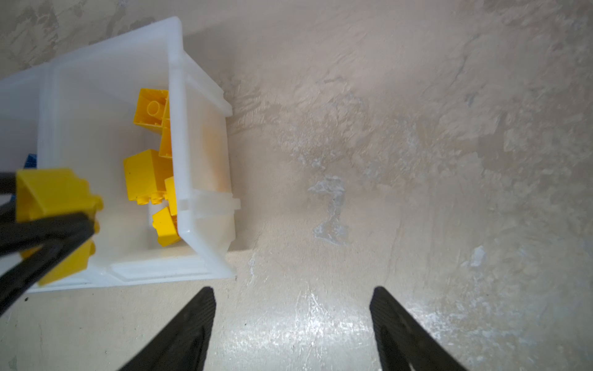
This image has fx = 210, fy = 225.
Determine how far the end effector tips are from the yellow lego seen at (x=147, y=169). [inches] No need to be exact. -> 7 in.
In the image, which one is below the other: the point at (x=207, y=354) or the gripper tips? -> The point at (x=207, y=354).
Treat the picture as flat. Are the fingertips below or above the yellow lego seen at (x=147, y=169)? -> Below.
